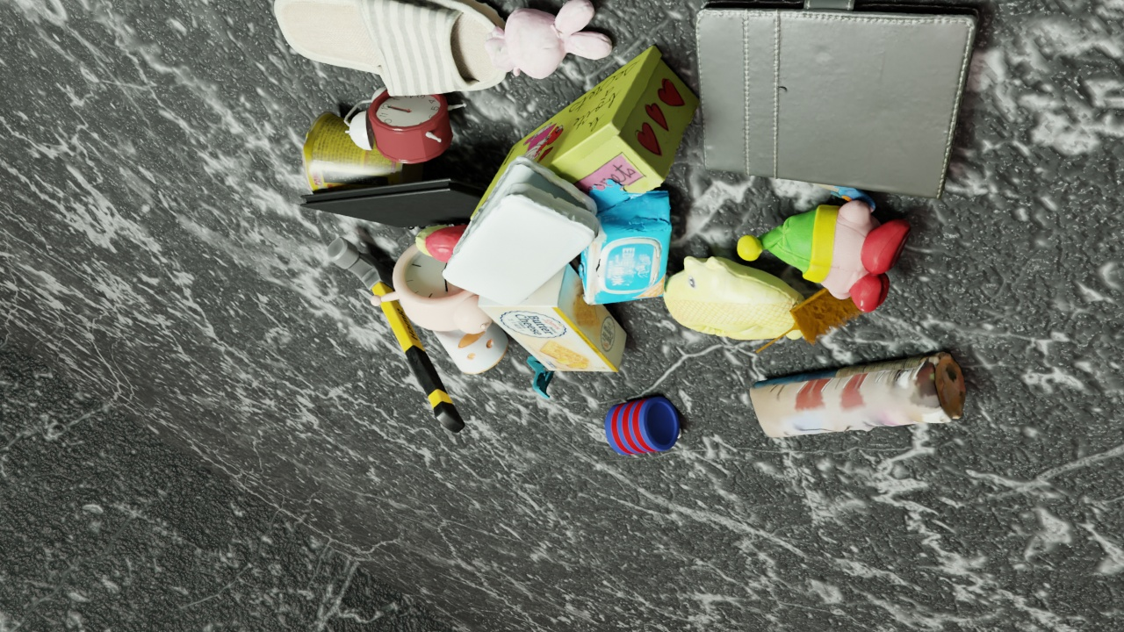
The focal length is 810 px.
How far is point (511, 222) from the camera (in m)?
0.744
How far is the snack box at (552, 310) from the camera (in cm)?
98.0
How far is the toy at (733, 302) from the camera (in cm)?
88.1
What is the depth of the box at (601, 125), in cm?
76.9
